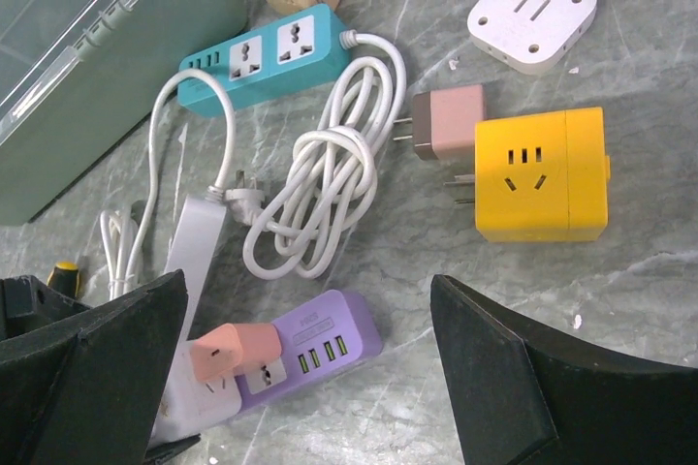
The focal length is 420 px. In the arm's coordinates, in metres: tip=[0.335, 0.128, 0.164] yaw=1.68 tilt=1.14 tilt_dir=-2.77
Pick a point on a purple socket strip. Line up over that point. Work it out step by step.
Purple socket strip: pixel (328, 333)
Going straight down, the gripper lands at: (429, 299)
Gap right in the image ≈ -0.060 m
Gap up in the image ≈ -0.023 m
Image right, in the arm's axes = (cos(yaw), sin(yaw)) = (cos(1.68), sin(1.68)) = (-0.109, 0.994)
Image up, in the arm's axes = (-sin(yaw), cos(yaw)) = (-0.994, -0.109)
Move = gap right × image right + gap up × image up = -0.060 × (-0.109, 0.994) + (-0.023) × (-0.994, -0.109) = (0.029, -0.057) m
New position = tip + move = (0.335, 0.128) + (0.029, -0.057) = (0.364, 0.071) m
Length of the move = √(0.029² + (-0.057)²) = 0.064 m
Already lined up (within 0.02 m)? 0.064 ≥ 0.02, so no
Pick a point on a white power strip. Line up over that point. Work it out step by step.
White power strip: pixel (524, 31)
Going straight down, the gripper lands at: (429, 299)
Gap right in the image ≈ 0.073 m
Gap up in the image ≈ 0.164 m
Image right, in the arm's axes = (cos(yaw), sin(yaw)) = (cos(1.68), sin(1.68)) = (-0.109, 0.994)
Image up, in the arm's axes = (-sin(yaw), cos(yaw)) = (-0.994, -0.109)
Move = gap right × image right + gap up × image up = 0.073 × (-0.109, 0.994) + 0.164 × (-0.994, -0.109) = (-0.171, 0.055) m
New position = tip + move = (0.335, 0.128) + (-0.171, 0.055) = (0.164, 0.183) m
Length of the move = √((-0.171)² + 0.055²) = 0.180 m
Already lined up (within 0.02 m)? 0.180 ≥ 0.02, so no
